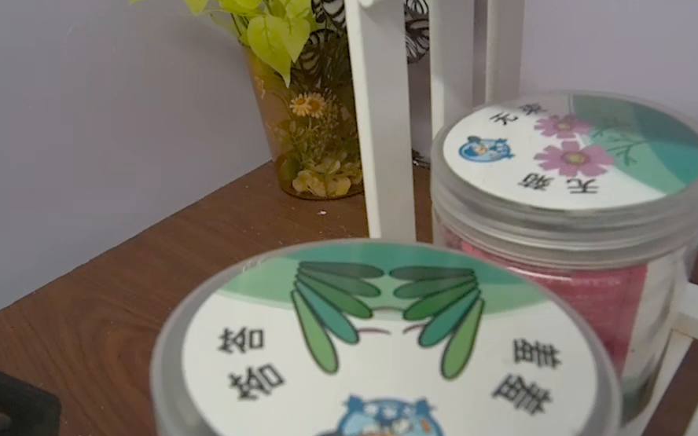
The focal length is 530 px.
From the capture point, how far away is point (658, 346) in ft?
0.571

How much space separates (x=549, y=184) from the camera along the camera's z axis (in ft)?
0.522

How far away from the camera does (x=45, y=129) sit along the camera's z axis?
1.832ft

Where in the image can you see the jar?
[380,372]

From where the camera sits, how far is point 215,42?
666mm

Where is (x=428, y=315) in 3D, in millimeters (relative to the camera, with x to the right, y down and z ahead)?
(16, 18, 105)

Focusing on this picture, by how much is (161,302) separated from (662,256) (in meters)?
0.477

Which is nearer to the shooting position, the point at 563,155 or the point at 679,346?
the point at 563,155

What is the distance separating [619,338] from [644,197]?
1.67 inches

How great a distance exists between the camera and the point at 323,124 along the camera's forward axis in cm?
59.7

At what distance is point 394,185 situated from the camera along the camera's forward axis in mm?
193

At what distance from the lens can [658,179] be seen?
0.508 ft

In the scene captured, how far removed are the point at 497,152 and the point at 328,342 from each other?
0.105 metres

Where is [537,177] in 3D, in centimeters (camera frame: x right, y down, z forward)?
(5.7, -1.1, 16.3)

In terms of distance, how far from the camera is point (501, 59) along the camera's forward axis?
22.6 centimetres

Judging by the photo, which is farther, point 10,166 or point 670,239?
point 10,166

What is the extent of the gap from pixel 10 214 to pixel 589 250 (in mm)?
587

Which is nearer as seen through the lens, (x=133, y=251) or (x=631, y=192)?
(x=631, y=192)
